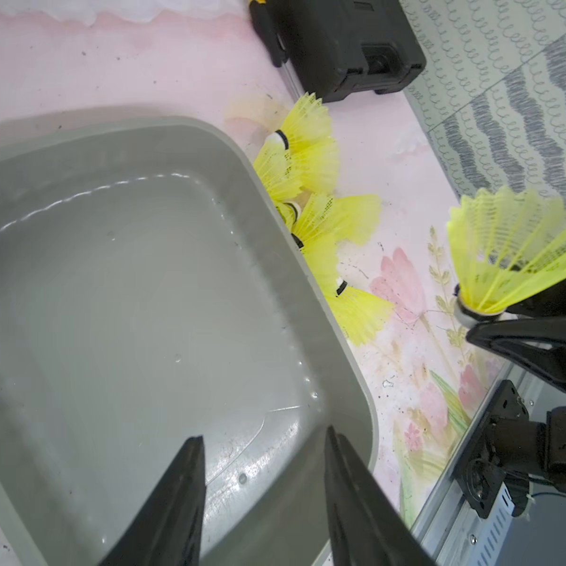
- To push the shallow grey plastic storage box at (101,295) off the farther of the photo's left and right edges, which side of it do I poke, left or right?
- Left
- Which way should the shuttlecock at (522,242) be pushed to move it toward the middle of the photo, left or right?
- Left
- If something struck the shuttlecock on its left as seen in the photo, would the shuttlecock move toward the middle or the edge of the frame?
- The edge
- To centre the shallow grey plastic storage box at (101,295) in the frame, would a right or left pan of the camera help?
- Left
